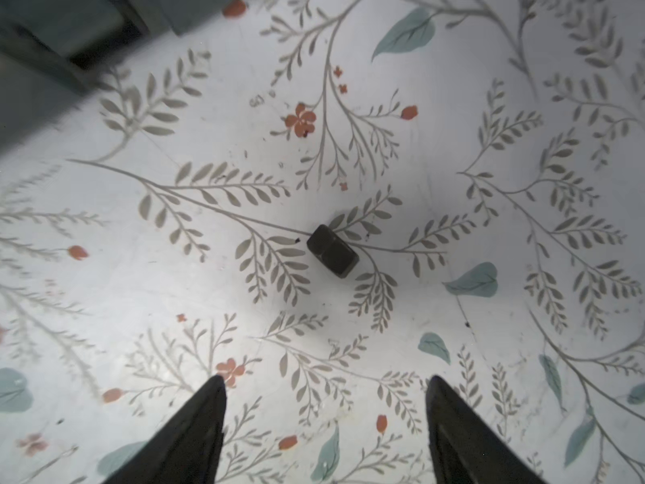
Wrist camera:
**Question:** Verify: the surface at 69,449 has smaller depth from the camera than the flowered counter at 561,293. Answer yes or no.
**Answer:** Yes.

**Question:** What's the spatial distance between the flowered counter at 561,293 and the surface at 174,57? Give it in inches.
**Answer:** Around 8.8 inches, point to point.

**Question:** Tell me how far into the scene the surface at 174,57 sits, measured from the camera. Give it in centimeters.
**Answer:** Approximately 10.9 centimeters.

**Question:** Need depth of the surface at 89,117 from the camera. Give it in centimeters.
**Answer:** Around 10.8 centimeters.

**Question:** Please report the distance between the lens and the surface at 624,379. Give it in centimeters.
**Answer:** Around 17.0 centimeters.

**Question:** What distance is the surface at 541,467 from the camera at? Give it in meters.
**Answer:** I'd estimate 0.170 meters.

